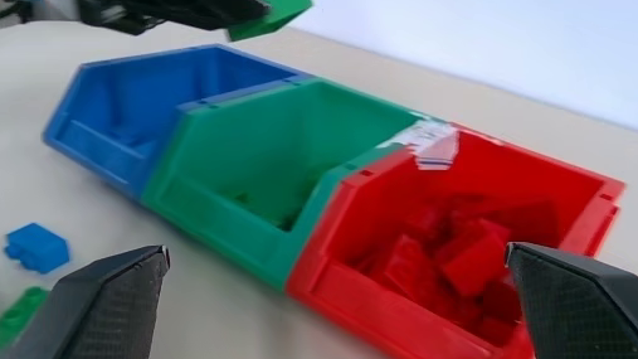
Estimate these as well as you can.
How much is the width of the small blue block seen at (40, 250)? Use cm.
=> roughly 2 cm
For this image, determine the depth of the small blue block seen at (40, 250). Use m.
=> 0.28 m or so.
